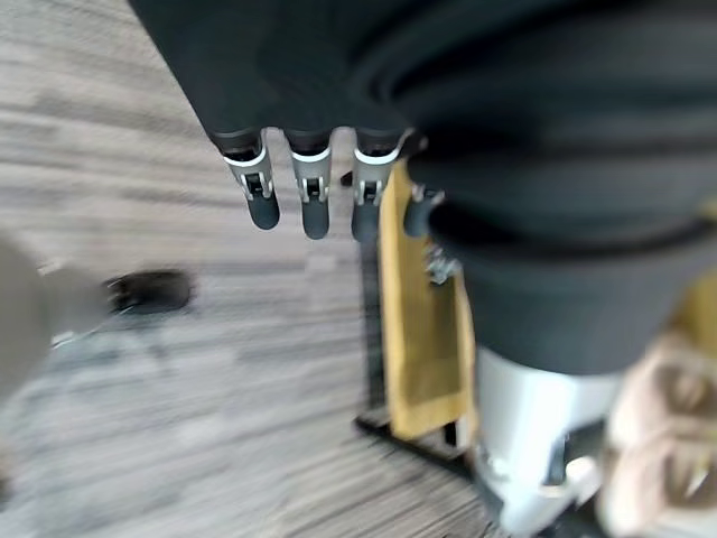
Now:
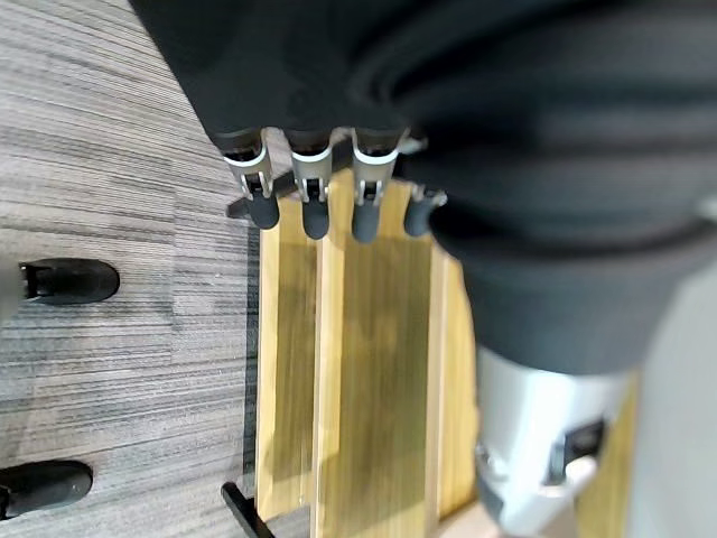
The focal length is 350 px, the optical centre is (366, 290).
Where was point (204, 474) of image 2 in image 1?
[341, 408]
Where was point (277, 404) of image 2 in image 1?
[400, 340]
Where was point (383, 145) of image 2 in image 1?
on the gripper
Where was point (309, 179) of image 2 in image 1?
on the gripper
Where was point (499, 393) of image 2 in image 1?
on the gripper
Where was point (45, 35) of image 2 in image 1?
hidden
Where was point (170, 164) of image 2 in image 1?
hidden
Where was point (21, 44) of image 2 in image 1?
hidden
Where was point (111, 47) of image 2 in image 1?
hidden
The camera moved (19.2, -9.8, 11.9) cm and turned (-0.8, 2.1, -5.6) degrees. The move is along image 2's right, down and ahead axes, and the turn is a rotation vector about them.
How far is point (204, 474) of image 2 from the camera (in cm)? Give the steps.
In image 1: (341, 408)
Lens distortion: small
With the camera's turn undone = (341, 408) rotated by (0.8, -2.1, 5.6) degrees = (317, 399)
Shift in x = 317 - 204 = 113 px
Pixels from centre = 317 - 366 = -49 px
Depth = (focal length × move right - pixels from centre × move ahead) / shift = (350 × 19.2 - (-49) × 11.9) / 113 = (6720 - (-583.1)) / 113 = 7303.1 / 113 = 64.6 cm
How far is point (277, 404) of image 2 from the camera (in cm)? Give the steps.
In image 1: (400, 340)
Lens distortion: small
With the camera's turn undone = (400, 340) rotated by (0.8, -2.1, 5.6) degrees = (382, 337)
Shift in x = 382 - 277 = 105 px
Pixels from centre = 382 - 366 = 16 px
Depth = (focal length × move right - pixels from centre × move ahead) / shift = (350 × 19.2 - 16 × 11.9) / 105 = (6720 - 190.4) / 105 = 6529.6 / 105 = 62.2 cm
